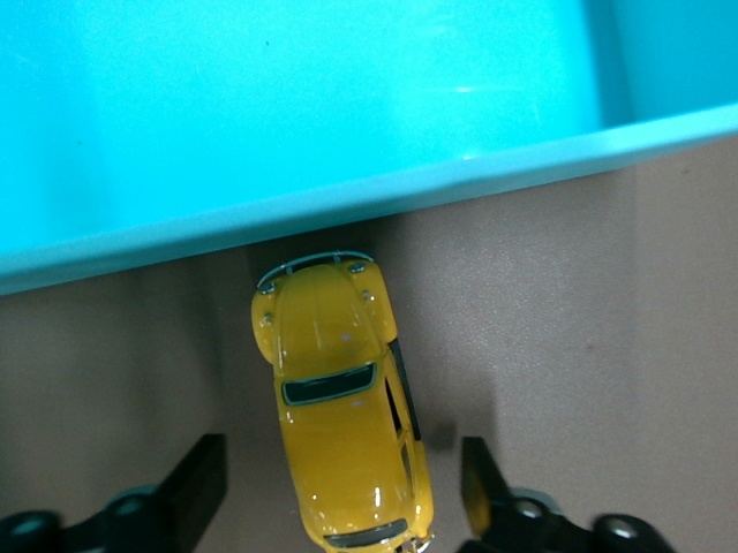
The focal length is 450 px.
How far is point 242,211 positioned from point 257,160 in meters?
0.10

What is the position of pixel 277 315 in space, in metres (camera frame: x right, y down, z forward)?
(-0.030, 0.011, 0.142)

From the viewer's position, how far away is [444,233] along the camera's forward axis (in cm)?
16.6

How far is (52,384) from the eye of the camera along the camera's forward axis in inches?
6.77

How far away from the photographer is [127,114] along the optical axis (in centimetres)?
16.3

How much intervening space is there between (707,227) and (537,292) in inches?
2.62

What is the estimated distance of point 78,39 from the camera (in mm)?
163

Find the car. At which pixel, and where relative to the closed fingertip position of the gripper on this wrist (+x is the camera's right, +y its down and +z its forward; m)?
(340, 402), offset (0.001, -0.026, -0.031)

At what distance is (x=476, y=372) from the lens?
168mm

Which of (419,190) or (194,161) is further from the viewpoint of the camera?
(194,161)

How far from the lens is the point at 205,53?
0.16m

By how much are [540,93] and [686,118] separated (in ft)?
0.35

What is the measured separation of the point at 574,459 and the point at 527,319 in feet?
0.18

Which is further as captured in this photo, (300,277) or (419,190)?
(300,277)

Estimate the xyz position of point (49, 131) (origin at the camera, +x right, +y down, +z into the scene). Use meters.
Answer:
(-0.120, -0.055, 0.164)

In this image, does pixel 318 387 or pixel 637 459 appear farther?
pixel 637 459

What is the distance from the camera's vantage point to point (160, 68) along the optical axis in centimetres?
16.3

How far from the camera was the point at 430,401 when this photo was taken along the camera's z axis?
169 millimetres
